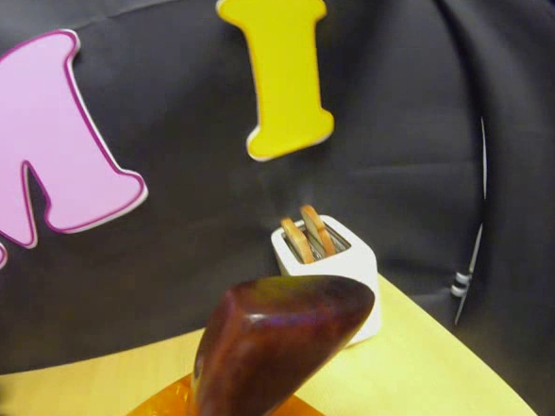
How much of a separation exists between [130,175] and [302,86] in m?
0.291

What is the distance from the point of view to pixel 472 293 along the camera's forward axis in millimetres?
561

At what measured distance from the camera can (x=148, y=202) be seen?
0.407m

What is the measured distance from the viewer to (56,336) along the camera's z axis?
433mm

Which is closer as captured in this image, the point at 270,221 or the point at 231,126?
the point at 231,126

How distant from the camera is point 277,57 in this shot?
393 mm

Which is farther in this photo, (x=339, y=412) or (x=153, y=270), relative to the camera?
(x=153, y=270)

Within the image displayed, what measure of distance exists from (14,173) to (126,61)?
0.715 feet

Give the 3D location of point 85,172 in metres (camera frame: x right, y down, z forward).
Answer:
(-0.241, -0.060, 0.333)

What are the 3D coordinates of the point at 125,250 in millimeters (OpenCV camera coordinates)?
(-234, 71, 424)

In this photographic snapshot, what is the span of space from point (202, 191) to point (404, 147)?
0.365m

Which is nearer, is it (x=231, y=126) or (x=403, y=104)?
(x=231, y=126)

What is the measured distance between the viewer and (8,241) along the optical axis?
12.33 inches

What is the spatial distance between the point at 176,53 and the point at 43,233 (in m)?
0.340

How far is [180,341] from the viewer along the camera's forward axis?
53.9cm

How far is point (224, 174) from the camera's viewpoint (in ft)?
1.465

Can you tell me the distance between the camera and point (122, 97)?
32.5 cm

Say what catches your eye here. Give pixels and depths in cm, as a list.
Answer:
- spoon [268,341]: 5.7 cm
